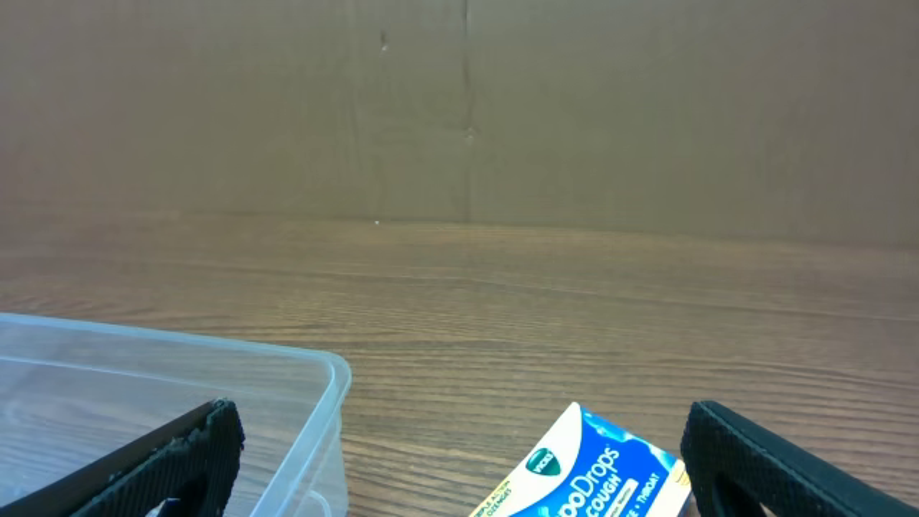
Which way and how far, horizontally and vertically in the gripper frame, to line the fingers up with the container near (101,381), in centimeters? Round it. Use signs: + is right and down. (-22, 12)
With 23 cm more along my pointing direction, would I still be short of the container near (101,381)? no
